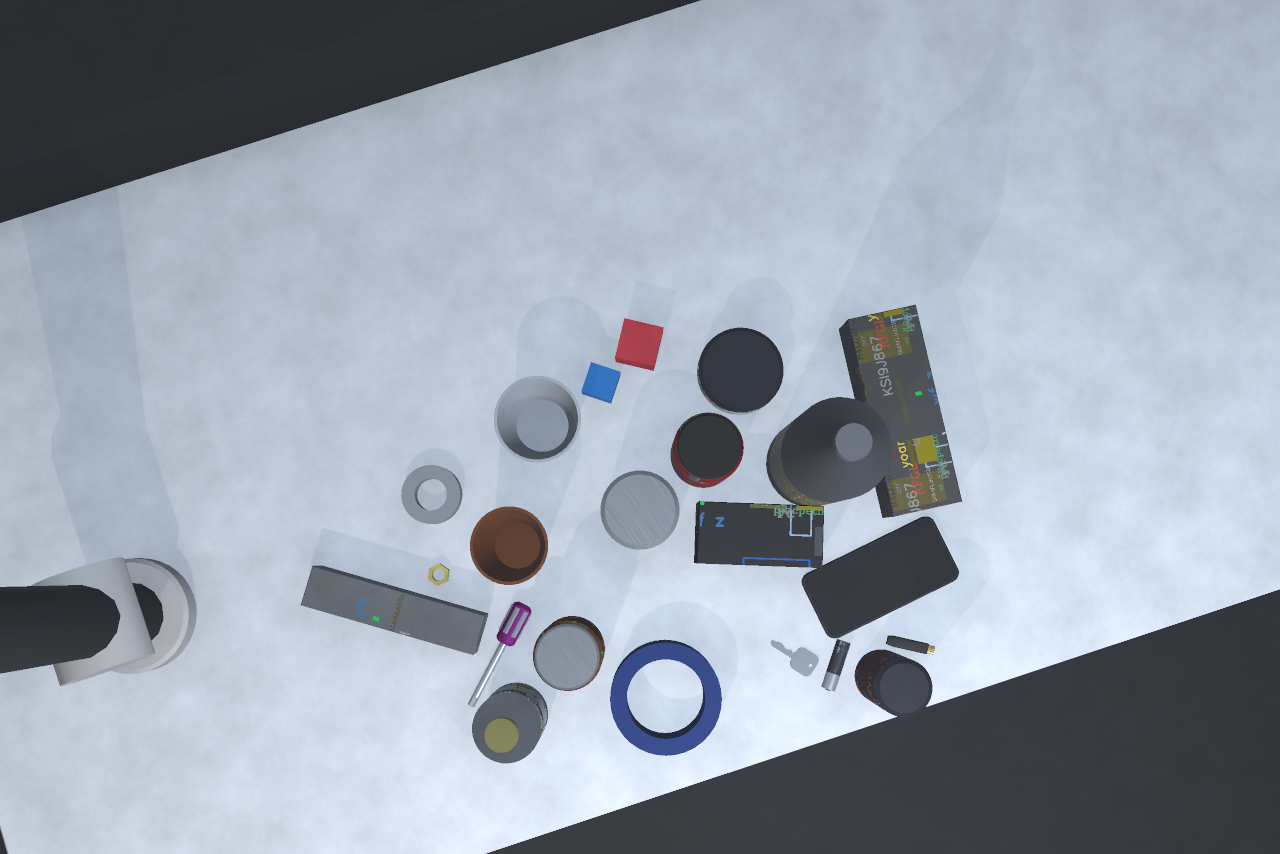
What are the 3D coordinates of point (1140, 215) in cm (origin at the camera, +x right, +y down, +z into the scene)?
(51.2, -21.6, 154.6)

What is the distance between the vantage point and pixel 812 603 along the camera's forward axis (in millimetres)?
1506

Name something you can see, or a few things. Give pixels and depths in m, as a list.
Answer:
- bottle (830, 453): 1.242 m
- key (799, 658): 1.506 m

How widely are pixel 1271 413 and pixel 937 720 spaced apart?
992mm

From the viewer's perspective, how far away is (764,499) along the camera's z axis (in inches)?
59.92

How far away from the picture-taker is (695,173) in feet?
5.081

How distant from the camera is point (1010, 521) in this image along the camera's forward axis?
152.1cm

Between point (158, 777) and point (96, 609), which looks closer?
point (96, 609)

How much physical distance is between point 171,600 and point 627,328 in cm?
52.0

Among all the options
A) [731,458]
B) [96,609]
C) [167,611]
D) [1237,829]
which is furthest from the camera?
[1237,829]

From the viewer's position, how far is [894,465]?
1.455 metres

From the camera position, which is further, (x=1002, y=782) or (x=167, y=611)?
(x=1002, y=782)

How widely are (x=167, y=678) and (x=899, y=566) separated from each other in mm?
738

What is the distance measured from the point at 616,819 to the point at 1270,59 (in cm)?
145.5

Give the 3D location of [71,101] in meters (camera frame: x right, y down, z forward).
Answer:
(-0.925, -0.530, 2.460)

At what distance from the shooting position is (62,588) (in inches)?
49.71

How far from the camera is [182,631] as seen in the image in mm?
1477

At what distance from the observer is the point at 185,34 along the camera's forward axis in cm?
246.9
